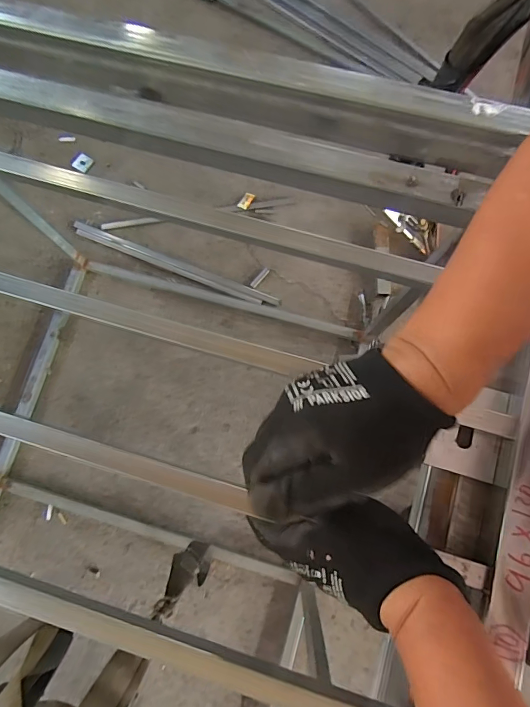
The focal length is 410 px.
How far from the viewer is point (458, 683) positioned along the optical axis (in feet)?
0.708

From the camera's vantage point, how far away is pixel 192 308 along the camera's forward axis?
4.460 ft

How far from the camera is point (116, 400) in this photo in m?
1.303

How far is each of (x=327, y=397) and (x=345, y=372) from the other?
27mm

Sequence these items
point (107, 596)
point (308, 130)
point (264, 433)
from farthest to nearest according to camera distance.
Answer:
point (107, 596)
point (308, 130)
point (264, 433)

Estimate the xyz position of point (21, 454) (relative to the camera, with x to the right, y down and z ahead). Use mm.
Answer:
(-744, 310, 1249)

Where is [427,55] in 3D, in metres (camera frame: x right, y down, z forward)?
(0.600, -1.106, 1.514)

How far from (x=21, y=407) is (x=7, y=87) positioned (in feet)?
3.263

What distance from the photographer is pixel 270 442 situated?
0.240 m

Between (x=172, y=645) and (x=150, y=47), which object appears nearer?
(x=172, y=645)

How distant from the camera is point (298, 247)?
384mm

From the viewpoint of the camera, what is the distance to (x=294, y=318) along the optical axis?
4.256 feet

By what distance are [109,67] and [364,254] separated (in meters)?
0.318

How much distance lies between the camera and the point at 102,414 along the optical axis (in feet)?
4.242

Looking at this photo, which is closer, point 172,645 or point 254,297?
point 172,645

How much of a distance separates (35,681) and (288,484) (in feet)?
1.585

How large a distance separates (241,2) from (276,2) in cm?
13.5

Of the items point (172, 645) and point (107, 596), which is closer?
point (172, 645)

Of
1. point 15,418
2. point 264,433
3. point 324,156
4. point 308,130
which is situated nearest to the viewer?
point 264,433

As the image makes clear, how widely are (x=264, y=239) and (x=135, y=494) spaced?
1.088m

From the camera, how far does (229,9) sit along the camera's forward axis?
5.098ft

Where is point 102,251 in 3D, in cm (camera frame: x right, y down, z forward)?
(-54.0, -34.0, 136.2)

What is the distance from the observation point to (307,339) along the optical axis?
1300 mm
